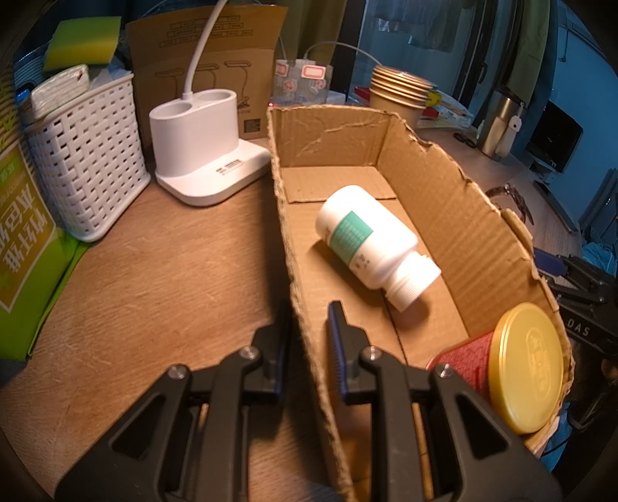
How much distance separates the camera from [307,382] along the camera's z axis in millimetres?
109

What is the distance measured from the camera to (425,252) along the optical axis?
17.0cm

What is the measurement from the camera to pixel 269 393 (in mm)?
65

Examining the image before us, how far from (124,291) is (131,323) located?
2.5cm

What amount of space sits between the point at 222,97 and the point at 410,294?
0.769ft

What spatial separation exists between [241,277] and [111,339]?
0.10 metres

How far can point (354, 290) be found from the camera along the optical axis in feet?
0.47

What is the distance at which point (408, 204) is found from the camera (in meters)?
0.19

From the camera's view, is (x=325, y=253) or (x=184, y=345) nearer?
(x=184, y=345)

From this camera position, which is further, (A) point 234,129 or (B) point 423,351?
(A) point 234,129

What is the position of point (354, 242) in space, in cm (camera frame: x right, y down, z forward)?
(2.6, -0.4, 12.6)

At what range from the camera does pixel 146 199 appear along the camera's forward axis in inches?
7.04

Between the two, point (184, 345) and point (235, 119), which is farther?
point (235, 119)

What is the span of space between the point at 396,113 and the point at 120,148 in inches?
9.82

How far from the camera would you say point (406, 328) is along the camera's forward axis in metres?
0.13

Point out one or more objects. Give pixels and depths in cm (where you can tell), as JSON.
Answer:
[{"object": "cardboard box", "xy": [425, 185], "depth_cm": 17.0}, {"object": "tin", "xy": [502, 367]}, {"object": "smooth white plastic bottle", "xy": [371, 239], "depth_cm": 12.1}]

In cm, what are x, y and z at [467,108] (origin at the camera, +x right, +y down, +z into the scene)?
(81.1, -70.9, 82.6)

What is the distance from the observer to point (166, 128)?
149mm
